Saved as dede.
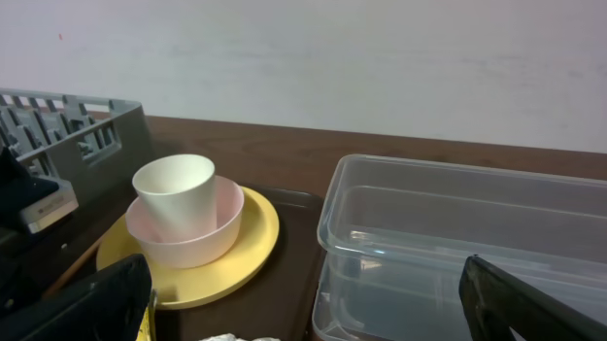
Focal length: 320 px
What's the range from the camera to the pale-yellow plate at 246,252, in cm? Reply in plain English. The range from the camera to the pale-yellow plate at 246,252 is 33.0 cm.
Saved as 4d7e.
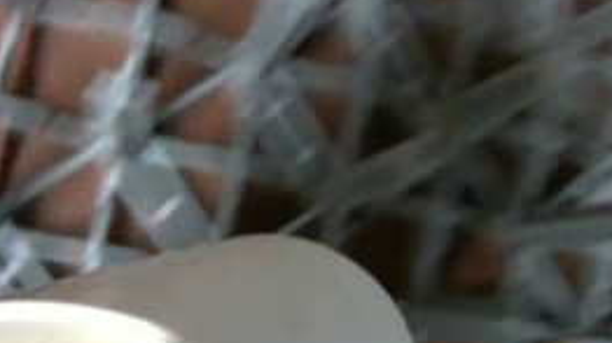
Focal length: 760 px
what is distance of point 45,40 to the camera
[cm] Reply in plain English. The z-distance from the camera to point 45,40 is 27.0 cm.
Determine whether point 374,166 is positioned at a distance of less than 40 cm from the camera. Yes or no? Yes
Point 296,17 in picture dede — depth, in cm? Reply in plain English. The camera is separated from point 296,17 in picture dede by 54.0 cm.
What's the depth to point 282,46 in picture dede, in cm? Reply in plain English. Along the camera's viewing axis, point 282,46 in picture dede is 56.9 cm out.
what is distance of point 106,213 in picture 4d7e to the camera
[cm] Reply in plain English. Along the camera's viewing axis, point 106,213 in picture 4d7e is 25.7 cm out.
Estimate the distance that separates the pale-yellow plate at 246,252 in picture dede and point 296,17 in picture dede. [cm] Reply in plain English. The pale-yellow plate at 246,252 in picture dede and point 296,17 in picture dede sit about 41.1 cm from each other.
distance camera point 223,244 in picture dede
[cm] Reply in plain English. The z-distance from the camera to point 223,244 in picture dede is 31.7 cm.
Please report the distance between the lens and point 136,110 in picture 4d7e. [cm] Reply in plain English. From the lens, point 136,110 in picture 4d7e is about 26.8 cm away.
